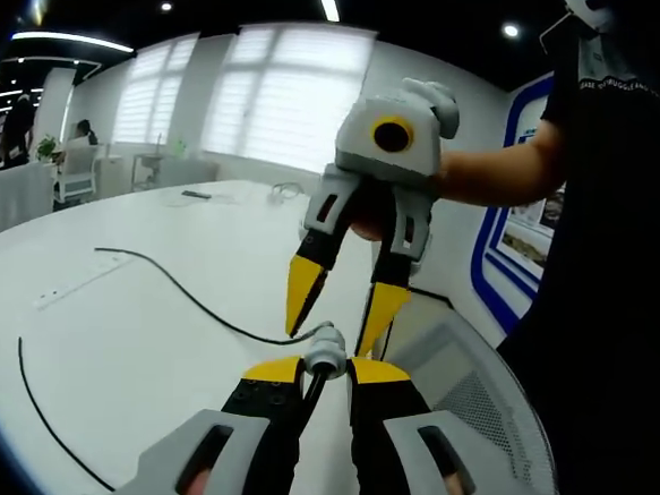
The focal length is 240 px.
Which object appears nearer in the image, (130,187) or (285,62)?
(285,62)

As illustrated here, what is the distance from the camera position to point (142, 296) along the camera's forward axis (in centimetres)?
34.7

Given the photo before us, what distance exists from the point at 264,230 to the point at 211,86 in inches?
105.49

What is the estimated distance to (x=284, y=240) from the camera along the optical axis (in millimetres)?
842

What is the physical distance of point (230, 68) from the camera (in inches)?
84.07

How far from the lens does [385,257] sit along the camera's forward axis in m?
0.15

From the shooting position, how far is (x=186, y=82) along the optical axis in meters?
2.26

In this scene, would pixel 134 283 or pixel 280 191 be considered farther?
pixel 280 191

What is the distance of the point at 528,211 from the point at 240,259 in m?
1.94

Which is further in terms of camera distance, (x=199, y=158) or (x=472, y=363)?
(x=199, y=158)

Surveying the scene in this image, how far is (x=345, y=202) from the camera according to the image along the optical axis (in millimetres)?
169

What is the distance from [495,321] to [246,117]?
10.357 ft

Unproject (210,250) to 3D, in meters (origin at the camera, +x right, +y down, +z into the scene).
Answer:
(-0.332, 0.009, 0.608)

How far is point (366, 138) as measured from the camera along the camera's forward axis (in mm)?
145

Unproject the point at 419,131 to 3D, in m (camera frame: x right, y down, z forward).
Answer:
(0.056, -0.072, 0.130)

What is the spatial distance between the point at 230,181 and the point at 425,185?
6.144ft

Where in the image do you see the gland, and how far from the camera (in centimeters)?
(323,343), 11.4 centimeters

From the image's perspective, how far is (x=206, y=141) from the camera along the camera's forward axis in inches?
96.18
